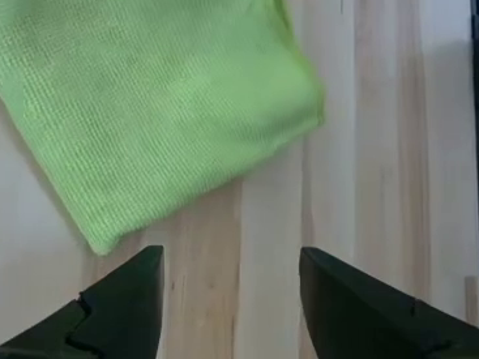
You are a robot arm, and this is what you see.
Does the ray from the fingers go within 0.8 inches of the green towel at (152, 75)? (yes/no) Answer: No.
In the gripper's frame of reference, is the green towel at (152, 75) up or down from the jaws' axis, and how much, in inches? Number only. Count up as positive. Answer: 1.5
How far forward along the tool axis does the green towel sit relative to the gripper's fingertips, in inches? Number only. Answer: 4.6
